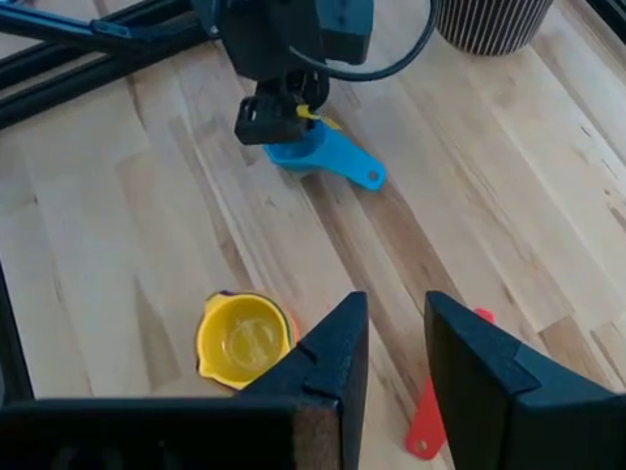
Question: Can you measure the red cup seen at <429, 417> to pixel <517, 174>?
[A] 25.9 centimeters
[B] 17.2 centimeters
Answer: A

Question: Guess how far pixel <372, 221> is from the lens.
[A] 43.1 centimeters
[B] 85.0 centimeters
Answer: A

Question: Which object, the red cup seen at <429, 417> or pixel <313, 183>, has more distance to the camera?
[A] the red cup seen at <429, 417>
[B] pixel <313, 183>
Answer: B

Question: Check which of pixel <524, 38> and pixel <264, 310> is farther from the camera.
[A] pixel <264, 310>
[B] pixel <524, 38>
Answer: B

